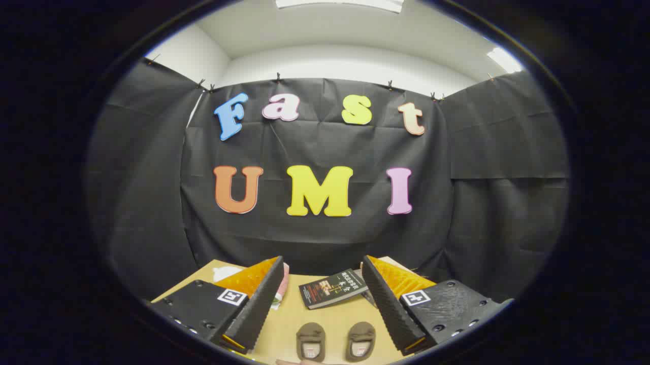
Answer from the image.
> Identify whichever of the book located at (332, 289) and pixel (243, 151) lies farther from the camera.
pixel (243, 151)
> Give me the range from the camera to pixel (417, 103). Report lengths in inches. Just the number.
38.5
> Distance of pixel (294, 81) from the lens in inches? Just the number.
37.9
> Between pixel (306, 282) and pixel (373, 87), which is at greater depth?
pixel (373, 87)
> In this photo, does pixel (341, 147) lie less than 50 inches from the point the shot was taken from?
Yep
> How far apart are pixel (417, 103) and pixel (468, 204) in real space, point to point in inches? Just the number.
36.4
